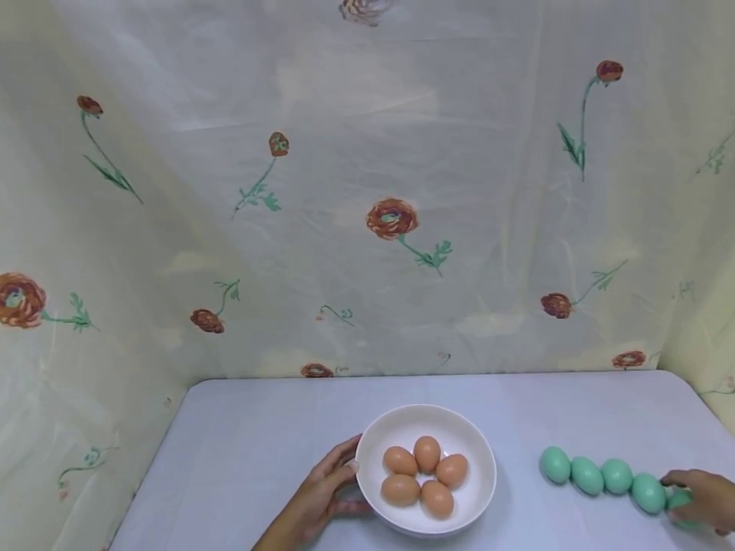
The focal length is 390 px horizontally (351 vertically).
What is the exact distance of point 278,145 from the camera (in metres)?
0.497

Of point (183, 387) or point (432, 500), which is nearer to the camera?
point (432, 500)

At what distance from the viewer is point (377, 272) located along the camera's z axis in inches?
24.37

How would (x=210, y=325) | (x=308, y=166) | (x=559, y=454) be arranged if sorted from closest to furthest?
(x=308, y=166)
(x=559, y=454)
(x=210, y=325)

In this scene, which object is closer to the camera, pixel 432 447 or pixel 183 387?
pixel 432 447

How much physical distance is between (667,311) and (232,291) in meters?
0.754

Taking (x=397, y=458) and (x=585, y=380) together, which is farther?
(x=585, y=380)

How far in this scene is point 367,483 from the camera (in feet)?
1.920

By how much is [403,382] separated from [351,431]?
0.169 metres

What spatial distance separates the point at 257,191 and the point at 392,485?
1.684 feet

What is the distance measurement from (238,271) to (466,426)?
45.6cm

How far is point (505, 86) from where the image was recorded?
0.452 meters

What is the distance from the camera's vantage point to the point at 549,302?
0.660m

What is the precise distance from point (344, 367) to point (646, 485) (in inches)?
21.10

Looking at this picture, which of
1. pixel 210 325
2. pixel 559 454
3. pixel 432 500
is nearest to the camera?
pixel 432 500

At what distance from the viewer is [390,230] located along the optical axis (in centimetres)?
56.5

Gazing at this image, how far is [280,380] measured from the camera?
82.4cm

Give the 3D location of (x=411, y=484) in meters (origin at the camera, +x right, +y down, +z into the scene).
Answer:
(0.067, 0.351, 0.588)

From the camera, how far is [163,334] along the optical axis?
695mm

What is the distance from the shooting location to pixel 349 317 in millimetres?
699

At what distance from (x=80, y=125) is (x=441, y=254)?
506 millimetres

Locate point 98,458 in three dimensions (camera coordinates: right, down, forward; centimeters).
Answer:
(-33.5, 25.4, 49.8)

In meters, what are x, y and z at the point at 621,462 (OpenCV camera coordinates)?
(0.401, 0.328, 0.604)
